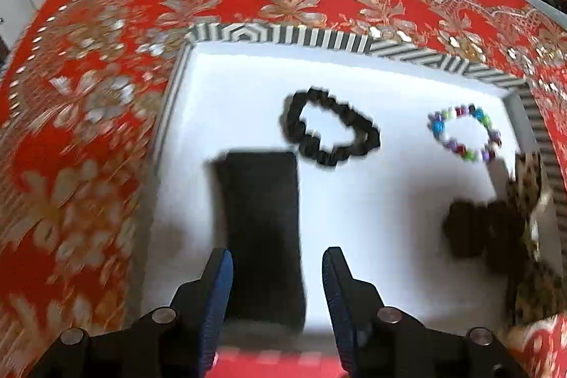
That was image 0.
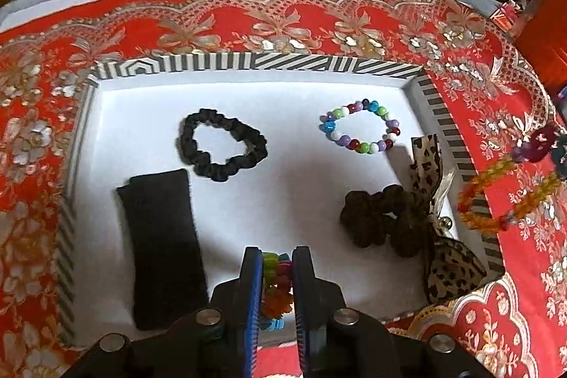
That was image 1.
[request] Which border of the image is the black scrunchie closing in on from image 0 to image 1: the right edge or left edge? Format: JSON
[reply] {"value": "left edge"}
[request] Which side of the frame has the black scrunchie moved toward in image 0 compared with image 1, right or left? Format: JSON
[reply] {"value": "right"}
